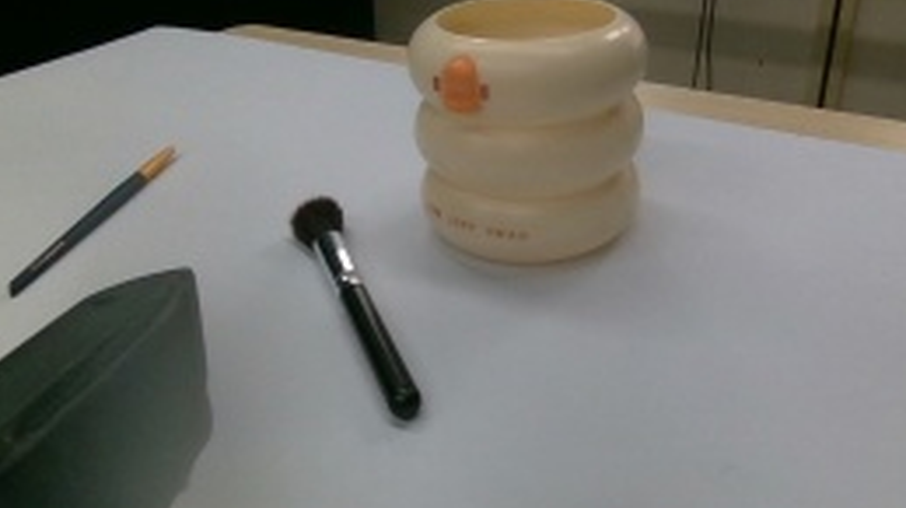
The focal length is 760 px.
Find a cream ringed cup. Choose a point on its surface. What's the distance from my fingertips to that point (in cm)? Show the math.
Where the fingertips would meet: at (562, 288), depth ≈ 11.2 cm
Cream ringed cup: at (529, 113), depth ≈ 29.5 cm
Ahead = object depth - fingertip depth = 29.5 - 11.2 = 18.3 cm
Right of the fingertips ≈ 0.2 cm
Down from the fingertips ≈ -5.7 cm
Total distance = √(ahead² + right² + down²) = √(18.3² + 0.2² + (-5.7)²) = 19.2 cm
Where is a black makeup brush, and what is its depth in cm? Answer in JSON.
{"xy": [355, 306], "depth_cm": 30.0}
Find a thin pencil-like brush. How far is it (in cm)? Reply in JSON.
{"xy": [92, 218], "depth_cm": 38.8}
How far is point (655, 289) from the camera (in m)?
0.318
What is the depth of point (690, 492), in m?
0.227
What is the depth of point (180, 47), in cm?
65.6
